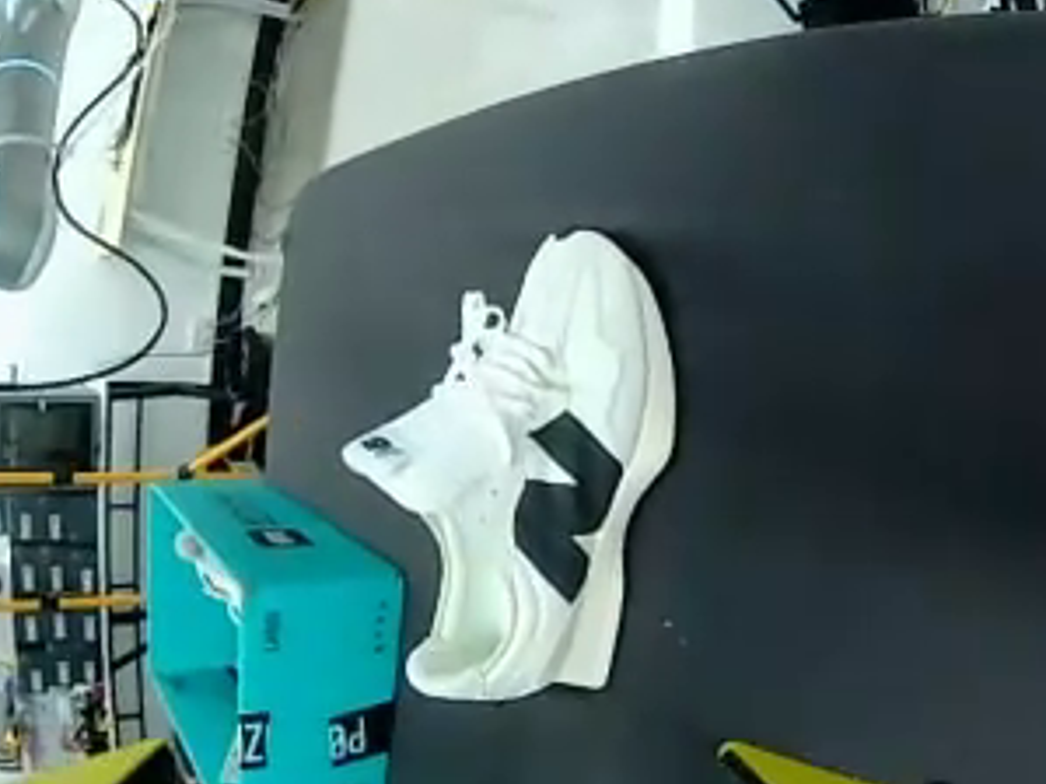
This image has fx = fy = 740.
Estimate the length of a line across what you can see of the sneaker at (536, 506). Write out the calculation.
Physical span ≈ 25.3 cm
Edges: (475, 297), (590, 686)
Span in the image = √((590 − 475)² + (686 − 297)²) = 406 px
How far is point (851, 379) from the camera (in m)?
0.314
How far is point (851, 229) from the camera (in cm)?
30.6
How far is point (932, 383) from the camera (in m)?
0.278
